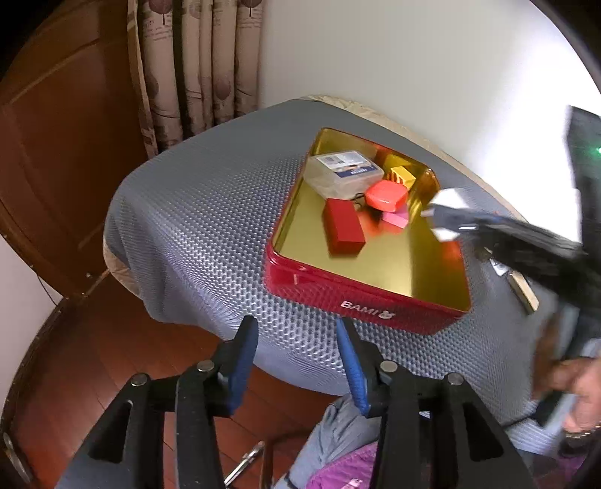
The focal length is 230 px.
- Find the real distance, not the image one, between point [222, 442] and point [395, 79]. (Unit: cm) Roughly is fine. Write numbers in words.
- One hundred sixteen centimetres.
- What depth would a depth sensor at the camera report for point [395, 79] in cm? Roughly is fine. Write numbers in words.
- Forty-three centimetres.
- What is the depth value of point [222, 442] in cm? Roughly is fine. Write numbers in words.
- Fifty-two centimetres.
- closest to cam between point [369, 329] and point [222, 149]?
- Point [369, 329].
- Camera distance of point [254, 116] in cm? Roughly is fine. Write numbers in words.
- Forty-one centimetres.
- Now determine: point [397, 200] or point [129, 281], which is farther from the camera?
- Point [129, 281].
